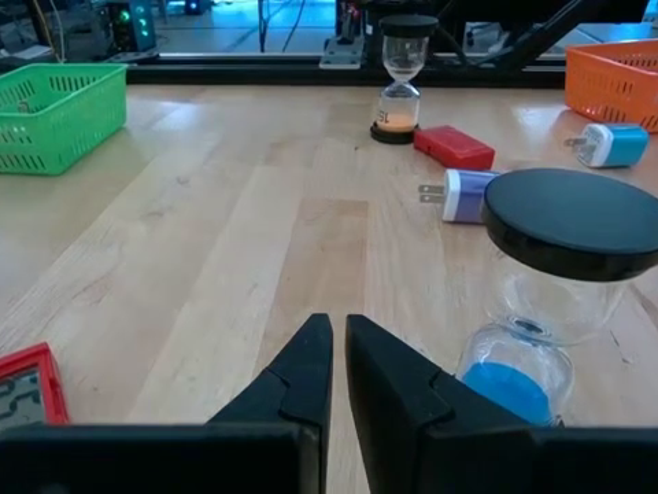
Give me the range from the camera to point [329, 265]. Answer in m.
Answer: 0.260 m or so.
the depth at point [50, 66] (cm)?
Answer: Maybe 43.9 cm.
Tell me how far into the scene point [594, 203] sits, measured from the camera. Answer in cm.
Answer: Around 12.3 cm.
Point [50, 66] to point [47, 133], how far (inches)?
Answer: The distance is about 6.5 in.
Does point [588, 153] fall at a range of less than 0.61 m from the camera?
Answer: Yes.
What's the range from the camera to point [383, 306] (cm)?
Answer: The camera is 23.2 cm from point [383, 306].
